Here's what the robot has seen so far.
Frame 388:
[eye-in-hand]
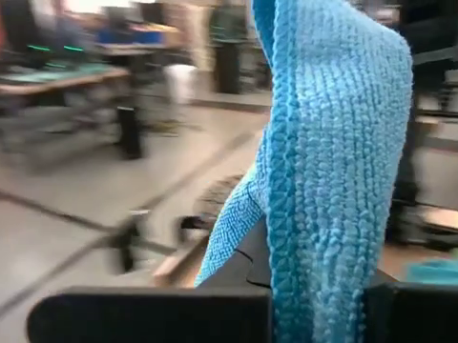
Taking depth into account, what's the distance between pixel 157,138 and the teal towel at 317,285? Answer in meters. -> 4.25 meters.
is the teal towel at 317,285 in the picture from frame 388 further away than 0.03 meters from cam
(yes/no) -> Yes.
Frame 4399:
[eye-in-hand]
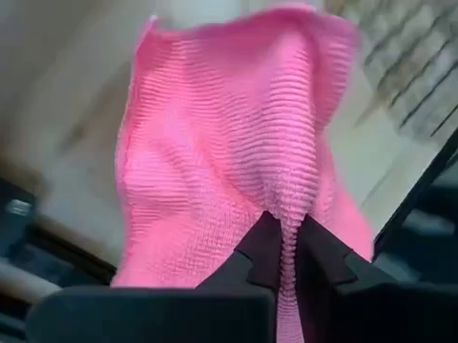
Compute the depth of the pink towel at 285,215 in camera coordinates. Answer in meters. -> 0.09 meters.
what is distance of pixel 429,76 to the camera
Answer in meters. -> 0.32 meters.
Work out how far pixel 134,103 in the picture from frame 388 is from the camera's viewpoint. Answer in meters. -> 3.52 meters.
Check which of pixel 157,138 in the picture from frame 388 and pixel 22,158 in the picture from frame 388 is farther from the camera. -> Pixel 157,138 in the picture from frame 388.
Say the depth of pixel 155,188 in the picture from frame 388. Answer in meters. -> 2.90 meters.
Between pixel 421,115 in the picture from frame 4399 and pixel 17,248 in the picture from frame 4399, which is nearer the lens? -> Pixel 17,248 in the picture from frame 4399.
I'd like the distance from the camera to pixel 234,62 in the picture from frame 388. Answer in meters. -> 5.65 meters.
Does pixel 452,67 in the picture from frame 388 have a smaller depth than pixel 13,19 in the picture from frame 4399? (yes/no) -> No.
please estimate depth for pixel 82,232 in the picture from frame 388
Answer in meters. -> 2.32 meters.
